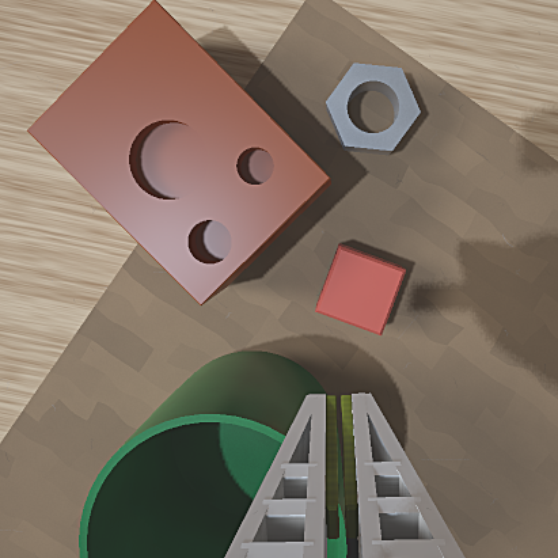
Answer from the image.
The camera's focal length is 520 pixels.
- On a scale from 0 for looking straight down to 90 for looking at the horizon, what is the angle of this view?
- 10°
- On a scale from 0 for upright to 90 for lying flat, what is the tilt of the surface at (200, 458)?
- 90°
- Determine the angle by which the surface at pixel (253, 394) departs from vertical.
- 1°
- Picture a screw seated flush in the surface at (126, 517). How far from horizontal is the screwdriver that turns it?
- 1°
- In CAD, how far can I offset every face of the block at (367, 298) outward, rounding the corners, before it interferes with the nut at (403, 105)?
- 2 in
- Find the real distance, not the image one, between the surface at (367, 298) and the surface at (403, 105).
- 4 in
